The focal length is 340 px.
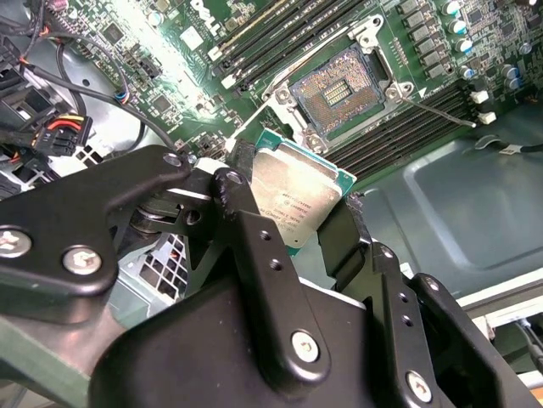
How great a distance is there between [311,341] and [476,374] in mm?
52

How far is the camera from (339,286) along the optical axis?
0.404ft

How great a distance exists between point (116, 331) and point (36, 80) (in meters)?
0.260

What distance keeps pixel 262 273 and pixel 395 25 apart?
9.13 inches

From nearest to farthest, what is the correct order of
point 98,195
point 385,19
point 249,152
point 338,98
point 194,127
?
1. point 98,195
2. point 249,152
3. point 385,19
4. point 338,98
5. point 194,127

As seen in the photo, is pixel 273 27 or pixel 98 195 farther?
pixel 273 27

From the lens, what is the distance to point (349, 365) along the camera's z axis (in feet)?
0.242

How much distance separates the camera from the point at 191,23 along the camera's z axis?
0.239 m

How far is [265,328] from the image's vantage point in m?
0.066

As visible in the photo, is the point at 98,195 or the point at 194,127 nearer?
the point at 98,195

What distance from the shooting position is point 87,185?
81mm

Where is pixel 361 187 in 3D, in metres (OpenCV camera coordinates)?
(0.084, -0.014, 0.311)

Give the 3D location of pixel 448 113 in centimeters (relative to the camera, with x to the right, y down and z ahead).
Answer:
(14.4, -7.2, 26.9)

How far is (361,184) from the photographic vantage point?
0.309 metres

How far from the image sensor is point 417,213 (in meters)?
0.254

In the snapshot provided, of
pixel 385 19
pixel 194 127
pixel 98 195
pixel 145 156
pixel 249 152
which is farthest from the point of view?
pixel 194 127

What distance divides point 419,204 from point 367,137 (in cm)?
6.9

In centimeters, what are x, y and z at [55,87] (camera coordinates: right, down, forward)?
(-16.1, -8.6, 24.9)

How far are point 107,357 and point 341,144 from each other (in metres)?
0.258

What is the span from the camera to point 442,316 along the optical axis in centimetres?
10.1

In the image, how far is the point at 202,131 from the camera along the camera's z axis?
286 millimetres

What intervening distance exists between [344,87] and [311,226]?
5.93 inches
